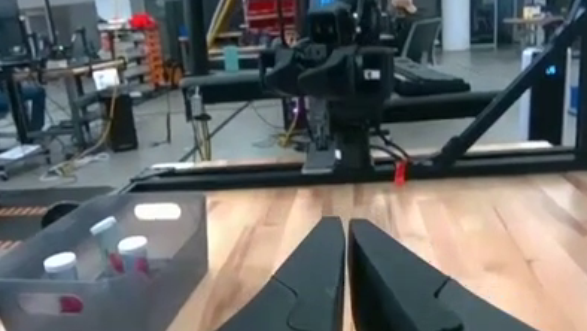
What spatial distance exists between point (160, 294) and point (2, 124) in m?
4.670

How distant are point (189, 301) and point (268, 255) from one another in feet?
0.345

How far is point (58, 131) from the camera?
4.378 meters

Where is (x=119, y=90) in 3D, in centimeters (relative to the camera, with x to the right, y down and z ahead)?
(-152.0, -66.1, 423.5)

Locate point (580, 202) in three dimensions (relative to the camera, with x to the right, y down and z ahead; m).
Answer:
(0.358, 0.046, 0.593)

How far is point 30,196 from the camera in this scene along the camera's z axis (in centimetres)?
321.7

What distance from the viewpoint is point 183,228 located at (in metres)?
0.530

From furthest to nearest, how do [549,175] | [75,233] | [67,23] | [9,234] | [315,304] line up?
[67,23]
[9,234]
[549,175]
[75,233]
[315,304]

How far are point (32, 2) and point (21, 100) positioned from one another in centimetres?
119.8

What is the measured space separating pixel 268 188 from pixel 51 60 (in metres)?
4.483

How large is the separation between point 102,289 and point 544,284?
39.3 cm

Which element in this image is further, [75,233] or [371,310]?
[75,233]

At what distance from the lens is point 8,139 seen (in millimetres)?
4318

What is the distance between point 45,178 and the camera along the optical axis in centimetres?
350.0

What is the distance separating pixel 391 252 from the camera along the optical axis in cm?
8.5

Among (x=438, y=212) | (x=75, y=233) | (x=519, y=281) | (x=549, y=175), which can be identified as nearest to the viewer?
(x=519, y=281)

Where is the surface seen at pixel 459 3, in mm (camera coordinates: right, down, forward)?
(1432, -1394, 4088)

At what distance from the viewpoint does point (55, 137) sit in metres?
4.438

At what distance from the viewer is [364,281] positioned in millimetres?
86

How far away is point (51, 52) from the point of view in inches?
174.09

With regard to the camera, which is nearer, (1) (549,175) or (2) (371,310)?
(2) (371,310)

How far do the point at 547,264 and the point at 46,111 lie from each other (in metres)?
4.986

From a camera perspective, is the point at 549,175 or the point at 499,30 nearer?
the point at 549,175
